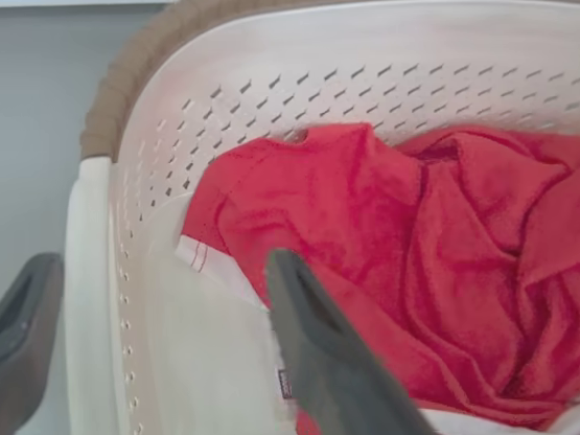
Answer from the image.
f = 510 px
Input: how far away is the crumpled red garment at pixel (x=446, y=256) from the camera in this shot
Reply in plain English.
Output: I'd say 27.1 centimeters.
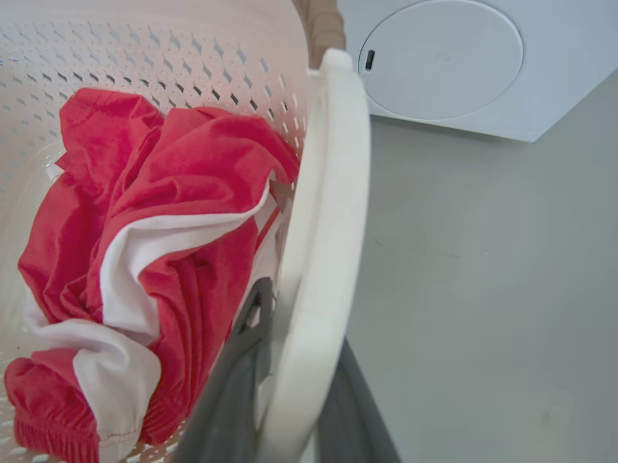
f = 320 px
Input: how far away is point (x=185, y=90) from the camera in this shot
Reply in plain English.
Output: I'd say 18.6 centimeters.
